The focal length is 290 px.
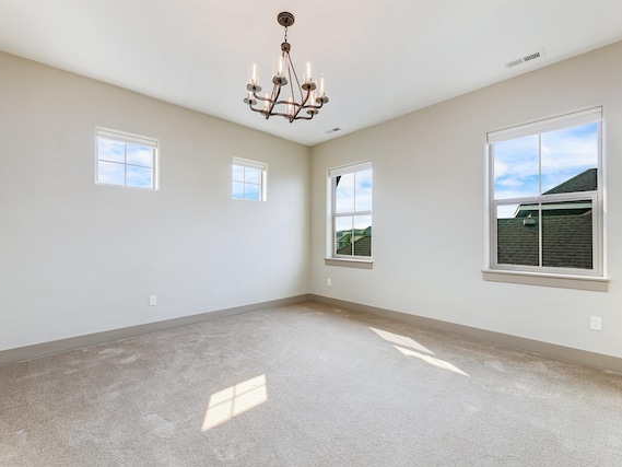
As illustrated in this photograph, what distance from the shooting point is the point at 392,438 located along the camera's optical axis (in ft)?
5.62

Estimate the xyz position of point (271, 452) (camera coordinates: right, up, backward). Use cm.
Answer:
(-21, -119, -161)

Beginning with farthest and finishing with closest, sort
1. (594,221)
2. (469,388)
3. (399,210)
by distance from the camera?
(399,210)
(594,221)
(469,388)

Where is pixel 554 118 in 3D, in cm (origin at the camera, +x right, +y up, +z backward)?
(240, 113, -286)

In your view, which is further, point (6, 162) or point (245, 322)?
point (245, 322)

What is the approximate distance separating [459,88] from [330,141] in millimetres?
2236

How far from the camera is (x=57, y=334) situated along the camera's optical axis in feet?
9.81

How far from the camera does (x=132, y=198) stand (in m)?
3.46

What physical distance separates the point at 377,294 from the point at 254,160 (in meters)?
2.80

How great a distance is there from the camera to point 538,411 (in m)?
1.94

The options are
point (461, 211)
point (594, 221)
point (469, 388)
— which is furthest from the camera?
point (461, 211)

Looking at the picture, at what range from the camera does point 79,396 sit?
2.17 meters

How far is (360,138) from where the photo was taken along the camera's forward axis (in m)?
4.64

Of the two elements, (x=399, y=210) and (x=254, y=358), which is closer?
(x=254, y=358)

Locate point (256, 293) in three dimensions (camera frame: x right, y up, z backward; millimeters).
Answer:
(-852, -944, -4642)

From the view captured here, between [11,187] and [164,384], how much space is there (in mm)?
2329

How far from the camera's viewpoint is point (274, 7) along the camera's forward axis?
7.04 feet

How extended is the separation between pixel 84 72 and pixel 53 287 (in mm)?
2205

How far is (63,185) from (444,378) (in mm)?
4032

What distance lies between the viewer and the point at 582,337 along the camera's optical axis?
8.75ft

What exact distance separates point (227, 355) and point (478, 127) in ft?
12.1

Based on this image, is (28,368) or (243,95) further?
(243,95)

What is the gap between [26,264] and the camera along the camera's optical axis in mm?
2842
